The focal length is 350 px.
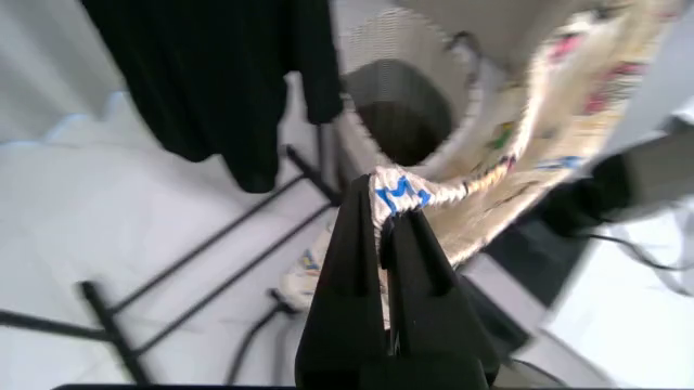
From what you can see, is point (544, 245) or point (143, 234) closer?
point (544, 245)

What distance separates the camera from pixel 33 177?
114.1 centimetres

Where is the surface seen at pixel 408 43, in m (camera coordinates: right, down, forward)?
(0.181, -0.439, 1.011)

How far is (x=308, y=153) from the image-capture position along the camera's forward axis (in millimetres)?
1234

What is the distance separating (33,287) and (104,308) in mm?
230

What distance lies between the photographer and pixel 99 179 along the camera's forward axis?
1.153 metres

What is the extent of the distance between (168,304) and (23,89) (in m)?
0.802

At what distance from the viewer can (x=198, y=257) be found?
3.458 ft

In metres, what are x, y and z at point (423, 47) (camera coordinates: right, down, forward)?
(0.215, -0.412, 0.969)

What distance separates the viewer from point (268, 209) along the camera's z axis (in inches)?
44.76

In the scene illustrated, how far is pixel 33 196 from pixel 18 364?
50.3 cm

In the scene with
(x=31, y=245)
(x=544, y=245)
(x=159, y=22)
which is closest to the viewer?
(x=159, y=22)

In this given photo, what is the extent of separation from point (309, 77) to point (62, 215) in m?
1.052

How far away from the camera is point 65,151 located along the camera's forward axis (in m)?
1.192

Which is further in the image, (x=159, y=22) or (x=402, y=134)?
(x=402, y=134)

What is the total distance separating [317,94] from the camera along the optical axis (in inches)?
19.85

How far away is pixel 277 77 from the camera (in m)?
0.506

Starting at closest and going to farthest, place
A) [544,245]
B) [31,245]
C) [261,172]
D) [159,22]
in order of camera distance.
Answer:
[159,22]
[544,245]
[261,172]
[31,245]

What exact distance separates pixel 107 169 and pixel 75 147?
0.153 m

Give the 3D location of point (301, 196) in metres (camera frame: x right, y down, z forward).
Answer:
(-0.140, -0.002, 1.164)

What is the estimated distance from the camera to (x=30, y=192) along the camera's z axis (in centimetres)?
111.8

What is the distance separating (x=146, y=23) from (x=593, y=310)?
1153 millimetres

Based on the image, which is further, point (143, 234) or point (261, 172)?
point (143, 234)
